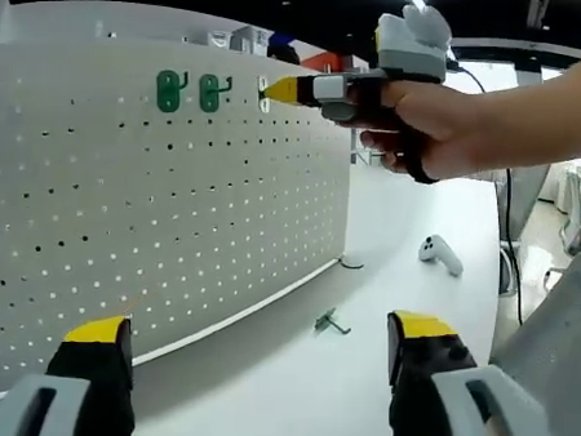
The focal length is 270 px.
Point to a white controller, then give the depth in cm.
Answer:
[435,253], 54.0 cm

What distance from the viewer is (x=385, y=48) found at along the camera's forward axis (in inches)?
7.64

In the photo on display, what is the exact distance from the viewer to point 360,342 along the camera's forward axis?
344mm

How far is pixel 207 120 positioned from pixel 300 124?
165 mm

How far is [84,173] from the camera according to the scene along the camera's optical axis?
195 mm

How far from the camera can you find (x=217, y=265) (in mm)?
342

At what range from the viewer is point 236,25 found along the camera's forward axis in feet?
9.083

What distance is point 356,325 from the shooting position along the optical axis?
0.381 meters

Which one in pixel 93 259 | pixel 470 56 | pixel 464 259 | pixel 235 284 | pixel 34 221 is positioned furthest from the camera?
pixel 470 56

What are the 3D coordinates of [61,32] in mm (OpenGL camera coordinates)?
(-2021, 1636, -1351)

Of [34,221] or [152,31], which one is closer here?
[34,221]

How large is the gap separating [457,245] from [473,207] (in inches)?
18.71

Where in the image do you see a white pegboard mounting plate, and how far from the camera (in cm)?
(101, 213), 21.6 cm

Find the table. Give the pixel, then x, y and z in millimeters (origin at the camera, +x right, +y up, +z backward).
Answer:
(267, 418), at (-16, -211, -229)

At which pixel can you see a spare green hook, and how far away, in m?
(328, 321), 0.386 m

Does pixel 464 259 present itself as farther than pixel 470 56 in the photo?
No

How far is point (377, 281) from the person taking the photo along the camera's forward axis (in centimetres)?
49.9

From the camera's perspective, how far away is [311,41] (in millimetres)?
3749

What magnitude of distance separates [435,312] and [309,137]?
0.359 meters

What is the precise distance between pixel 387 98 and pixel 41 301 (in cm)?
37.6

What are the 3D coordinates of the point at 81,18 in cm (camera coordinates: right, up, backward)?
(-188.8, 182.5, -144.5)
